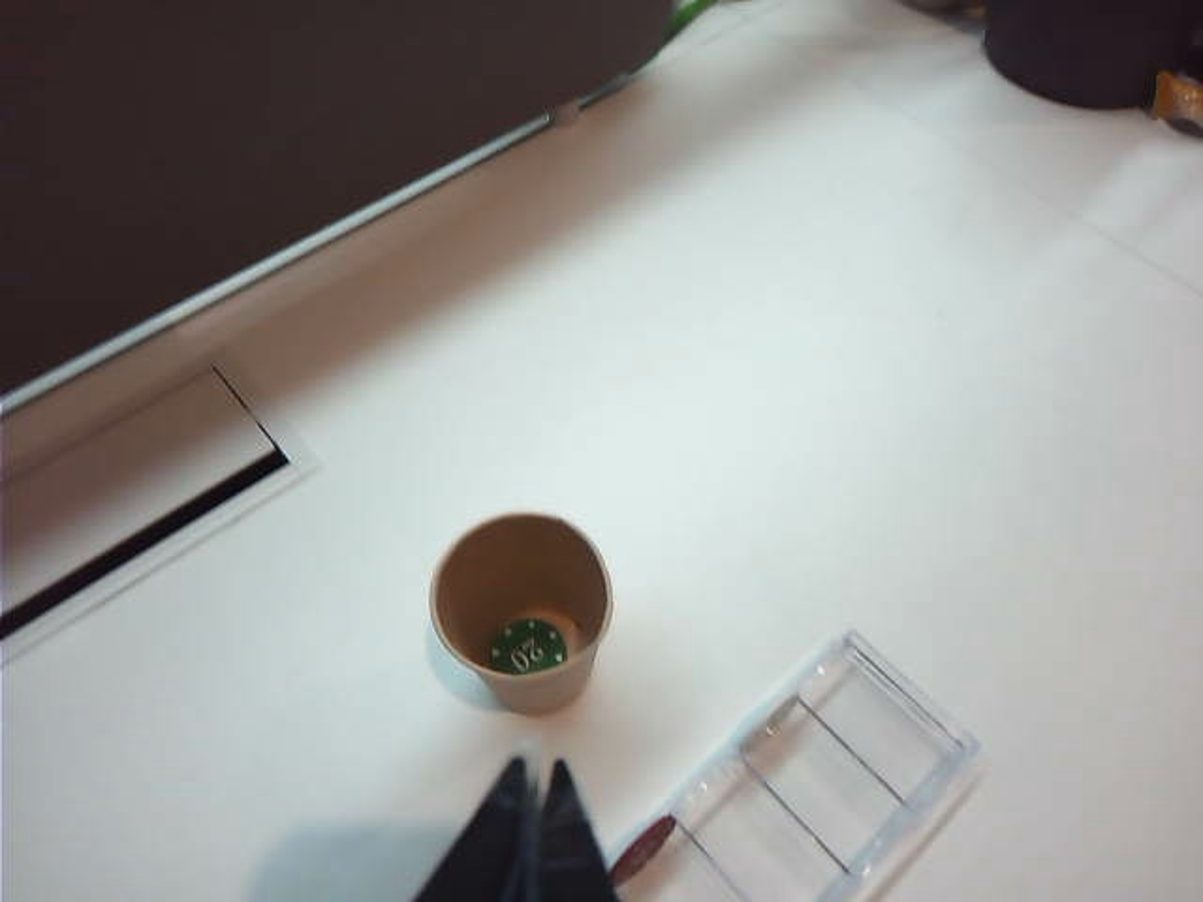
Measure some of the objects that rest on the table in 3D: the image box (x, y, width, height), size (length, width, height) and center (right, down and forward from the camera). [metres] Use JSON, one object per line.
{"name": "brown paper cup", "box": [430, 513, 183, 201], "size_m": [0.073, 0.071, 0.084], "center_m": [-0.033, 0.082, 0.393]}

